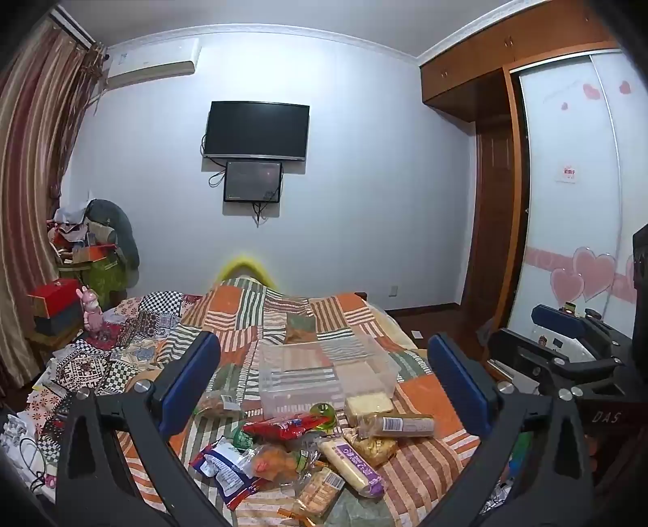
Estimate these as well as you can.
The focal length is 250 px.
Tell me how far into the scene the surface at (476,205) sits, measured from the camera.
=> 2.16 meters
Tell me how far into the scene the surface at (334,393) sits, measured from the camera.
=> 0.39 meters
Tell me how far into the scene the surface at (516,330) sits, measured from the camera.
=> 1.12 meters
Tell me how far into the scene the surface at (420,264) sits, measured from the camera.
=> 2.22 meters
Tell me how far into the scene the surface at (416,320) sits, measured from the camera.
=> 2.16 meters
